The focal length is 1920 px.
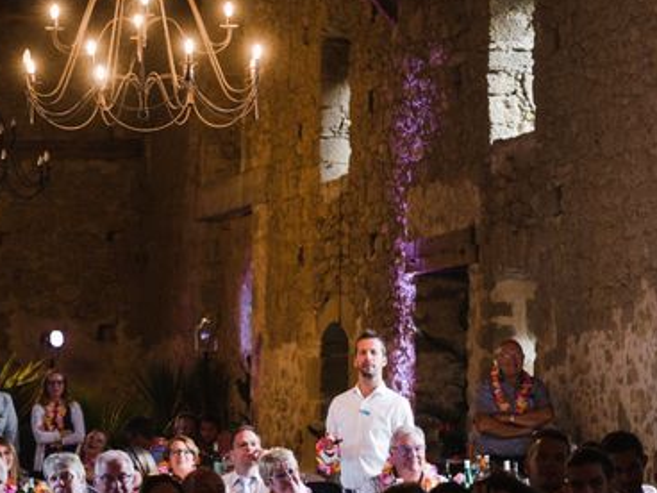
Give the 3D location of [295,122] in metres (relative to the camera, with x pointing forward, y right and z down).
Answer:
(16.37, -0.28, -1.05)

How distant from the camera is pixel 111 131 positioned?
73.3 feet

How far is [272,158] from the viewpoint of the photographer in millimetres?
17023

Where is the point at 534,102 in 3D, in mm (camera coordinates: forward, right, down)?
(11503, 1225, -853)

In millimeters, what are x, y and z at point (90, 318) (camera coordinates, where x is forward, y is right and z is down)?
(22321, -2780, 842)

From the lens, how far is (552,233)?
11.1 meters

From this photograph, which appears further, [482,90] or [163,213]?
[163,213]

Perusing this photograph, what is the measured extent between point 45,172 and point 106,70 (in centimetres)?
750

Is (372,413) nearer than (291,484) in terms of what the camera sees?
No

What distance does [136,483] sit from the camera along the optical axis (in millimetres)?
7742

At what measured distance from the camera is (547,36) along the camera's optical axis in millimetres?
11320

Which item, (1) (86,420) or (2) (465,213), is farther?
(1) (86,420)

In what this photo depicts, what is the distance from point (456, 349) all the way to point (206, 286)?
6.13m

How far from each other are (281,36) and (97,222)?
6366 millimetres

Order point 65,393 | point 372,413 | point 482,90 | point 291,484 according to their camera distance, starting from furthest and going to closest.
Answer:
point 65,393 > point 482,90 > point 372,413 > point 291,484

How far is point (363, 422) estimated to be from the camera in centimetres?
1037

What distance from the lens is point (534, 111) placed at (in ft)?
38.5

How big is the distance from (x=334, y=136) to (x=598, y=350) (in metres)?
5.67

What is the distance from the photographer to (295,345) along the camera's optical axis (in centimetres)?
1633

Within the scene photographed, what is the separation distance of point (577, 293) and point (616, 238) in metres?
0.64

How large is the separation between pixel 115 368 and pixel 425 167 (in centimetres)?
959

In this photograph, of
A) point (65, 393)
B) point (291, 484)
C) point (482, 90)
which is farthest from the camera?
point (65, 393)

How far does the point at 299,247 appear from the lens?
16289mm
